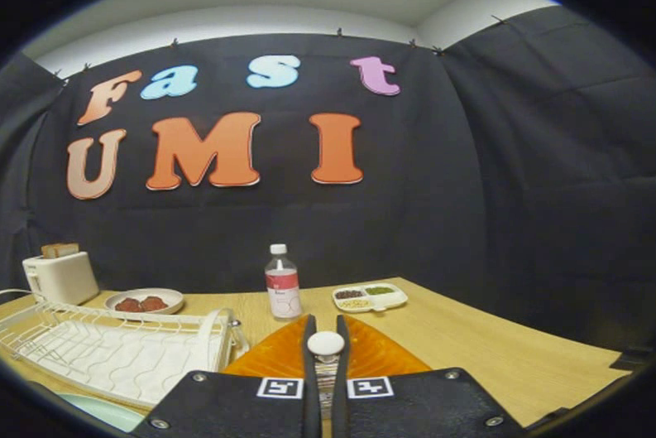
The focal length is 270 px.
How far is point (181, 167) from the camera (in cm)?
70.0
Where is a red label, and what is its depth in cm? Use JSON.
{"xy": [280, 282], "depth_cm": 48.1}
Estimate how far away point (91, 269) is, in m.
0.539
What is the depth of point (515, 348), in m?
0.275
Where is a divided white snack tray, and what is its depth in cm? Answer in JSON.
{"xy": [364, 303], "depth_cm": 53.9}
